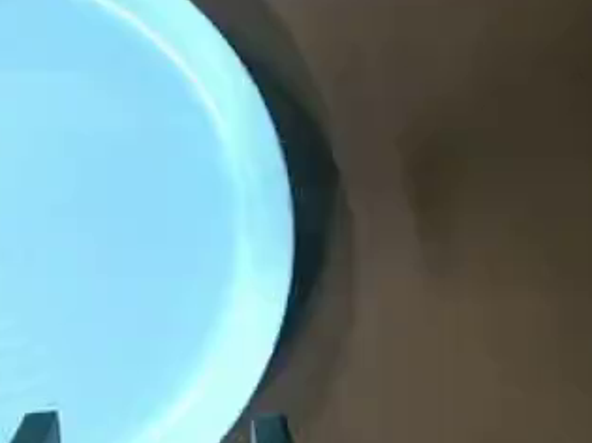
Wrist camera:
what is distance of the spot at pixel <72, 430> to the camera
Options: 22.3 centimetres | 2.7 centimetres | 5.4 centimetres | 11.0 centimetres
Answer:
22.3 centimetres
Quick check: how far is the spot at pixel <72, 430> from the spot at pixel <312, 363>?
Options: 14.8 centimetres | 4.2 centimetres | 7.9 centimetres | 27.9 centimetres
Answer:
7.9 centimetres
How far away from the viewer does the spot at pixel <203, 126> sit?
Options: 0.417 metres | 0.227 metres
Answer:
0.227 metres
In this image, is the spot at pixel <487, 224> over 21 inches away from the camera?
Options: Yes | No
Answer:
No
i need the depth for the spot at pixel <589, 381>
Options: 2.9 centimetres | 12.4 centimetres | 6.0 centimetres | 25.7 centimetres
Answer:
25.7 centimetres
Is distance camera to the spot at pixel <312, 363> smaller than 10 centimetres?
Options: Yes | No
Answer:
No
